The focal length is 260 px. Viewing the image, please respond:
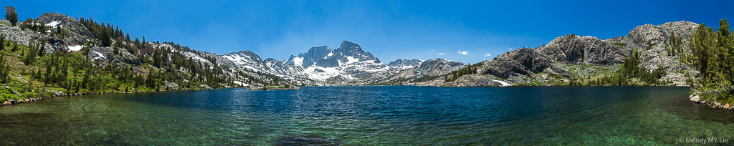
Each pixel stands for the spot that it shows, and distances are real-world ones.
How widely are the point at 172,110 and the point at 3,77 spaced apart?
6142cm

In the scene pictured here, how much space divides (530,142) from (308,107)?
46.5 m

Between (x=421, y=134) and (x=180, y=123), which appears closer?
(x=421, y=134)

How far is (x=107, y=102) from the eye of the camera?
62.2 m

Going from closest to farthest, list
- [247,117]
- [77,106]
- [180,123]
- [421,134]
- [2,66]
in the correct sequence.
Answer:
[421,134] < [180,123] < [247,117] < [77,106] < [2,66]

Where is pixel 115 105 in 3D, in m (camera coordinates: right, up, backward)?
(-54.06, -7.02, -55.78)

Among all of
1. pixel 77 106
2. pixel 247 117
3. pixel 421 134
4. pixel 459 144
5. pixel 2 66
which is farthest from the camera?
pixel 2 66

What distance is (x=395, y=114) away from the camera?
45.4 metres

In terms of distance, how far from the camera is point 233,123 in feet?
114

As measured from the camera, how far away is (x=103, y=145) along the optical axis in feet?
68.4

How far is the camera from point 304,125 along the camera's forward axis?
33.7 metres

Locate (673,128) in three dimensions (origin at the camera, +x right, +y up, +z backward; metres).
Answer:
(32.45, -5.88, -27.45)

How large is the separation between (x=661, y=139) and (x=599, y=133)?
13.5 ft

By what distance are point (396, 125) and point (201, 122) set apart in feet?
86.7

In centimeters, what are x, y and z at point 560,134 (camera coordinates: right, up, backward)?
(1897, -609, -2545)

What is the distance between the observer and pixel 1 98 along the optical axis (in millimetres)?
49750

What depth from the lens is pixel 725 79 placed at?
4281 cm

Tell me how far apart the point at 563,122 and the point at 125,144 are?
1852 inches

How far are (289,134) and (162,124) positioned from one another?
60.2 ft

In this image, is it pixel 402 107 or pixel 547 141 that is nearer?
pixel 547 141

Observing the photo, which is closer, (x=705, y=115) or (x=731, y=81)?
(x=705, y=115)

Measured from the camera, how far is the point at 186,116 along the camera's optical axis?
135 ft

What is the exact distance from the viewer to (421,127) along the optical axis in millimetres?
31156
